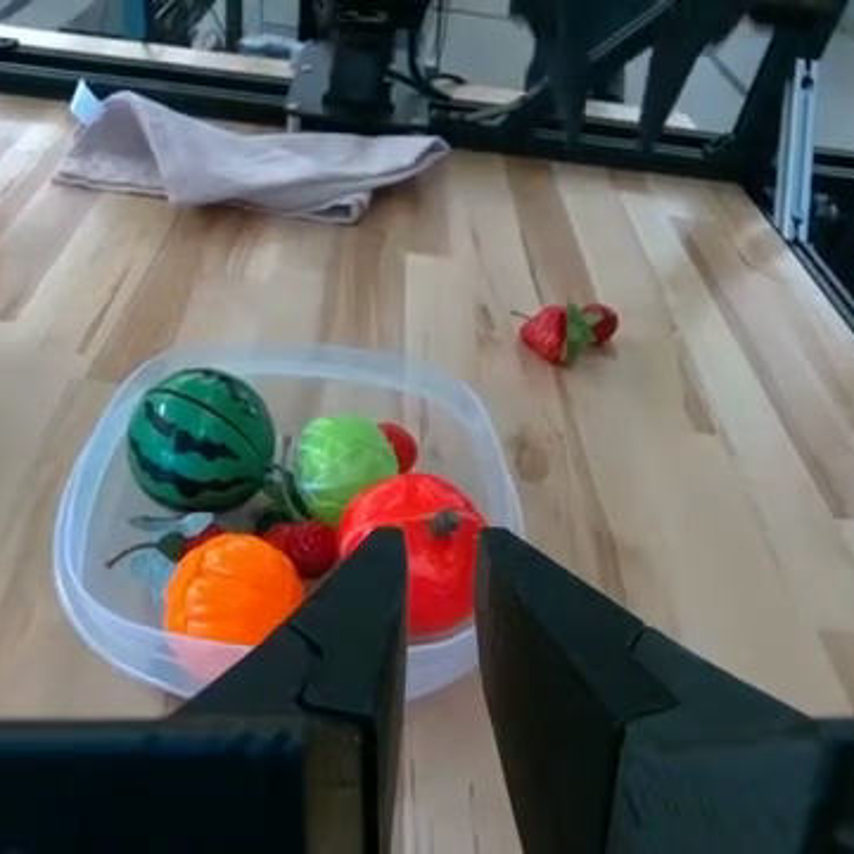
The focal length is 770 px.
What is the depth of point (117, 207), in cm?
55.9
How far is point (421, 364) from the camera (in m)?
0.451
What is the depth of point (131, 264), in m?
0.502
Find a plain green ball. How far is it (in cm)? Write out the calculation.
Position in the image: (347, 463)
Endpoints: (297, 490), (378, 427)
Span in pixels = √((378 - 297)² + (490 - 427)²) = 103 px
Actual span ≈ 4.3 cm
Depth = focal length × actual span / span in pixels = 770 × 4.3 / 103 = 32.1 cm
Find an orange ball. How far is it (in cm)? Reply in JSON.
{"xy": [233, 589], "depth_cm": 25.7}
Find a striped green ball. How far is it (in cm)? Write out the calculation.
Position in the image: (200, 444)
Endpoints: (130, 459), (272, 423)
Span in pixels = √((272 - 130)² + (459 - 423)²) = 146 px
Actual span ≈ 5.9 cm
Depth = focal length × actual span / span in pixels = 770 × 5.9 / 146 = 31.1 cm
